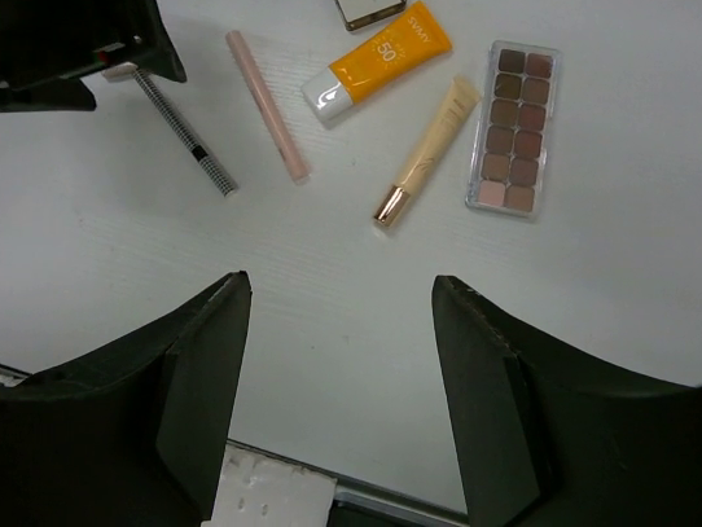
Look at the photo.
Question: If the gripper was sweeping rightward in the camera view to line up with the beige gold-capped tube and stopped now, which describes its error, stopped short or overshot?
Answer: Stopped short.

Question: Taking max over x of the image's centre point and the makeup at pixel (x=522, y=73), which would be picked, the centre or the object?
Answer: The object.

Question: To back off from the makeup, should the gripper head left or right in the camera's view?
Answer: Left.

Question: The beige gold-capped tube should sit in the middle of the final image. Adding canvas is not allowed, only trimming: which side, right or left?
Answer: Left.

